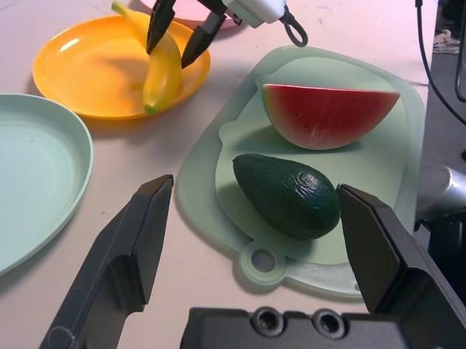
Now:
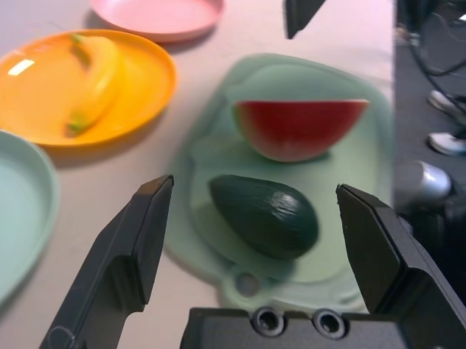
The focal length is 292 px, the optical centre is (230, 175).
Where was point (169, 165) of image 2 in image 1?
[197, 143]
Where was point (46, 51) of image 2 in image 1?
[92, 31]
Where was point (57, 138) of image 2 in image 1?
[97, 110]
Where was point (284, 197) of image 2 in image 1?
[307, 176]
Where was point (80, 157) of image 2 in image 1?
[116, 129]
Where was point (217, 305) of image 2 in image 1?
[233, 276]
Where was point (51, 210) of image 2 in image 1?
[88, 173]
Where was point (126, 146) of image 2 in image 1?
[159, 123]
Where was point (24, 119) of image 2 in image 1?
[69, 92]
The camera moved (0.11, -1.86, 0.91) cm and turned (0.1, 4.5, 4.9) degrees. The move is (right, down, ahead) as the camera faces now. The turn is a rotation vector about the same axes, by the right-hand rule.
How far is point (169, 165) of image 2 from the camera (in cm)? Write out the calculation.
In image 1: (197, 143)
Lens distortion: small
Without the rotation = (197, 143) rotated by (-0.1, -4.5, -4.9) degrees = (171, 147)
Disparity in y = 147 - 165 = -18 px
Pixels from centre = 147 - 175 = -28 px
Depth = (focal length · move down - pixels from centre · move ahead) / disparity = (292 · (-1.86) - (-28) · 0.91) / (-18) = (-543.12 - (-25.48)) / (-18) = -517.64 / (-18) = 28.8 cm
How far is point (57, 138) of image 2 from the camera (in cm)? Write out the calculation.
In image 1: (97, 110)
Lens distortion: small
Without the rotation = (97, 110) rotated by (-0.1, -4.5, -4.9) degrees = (63, 121)
Disparity in y = 121 - 138 = -17 px
Pixels from centre = 121 - 175 = -54 px
Depth = (focal length · move down - pixels from centre · move ahead) / disparity = (292 · (-1.86) - (-54) · 0.91) / (-17) = (-543.12 - (-49.14)) / (-17) = -493.98 / (-17) = 29.1 cm
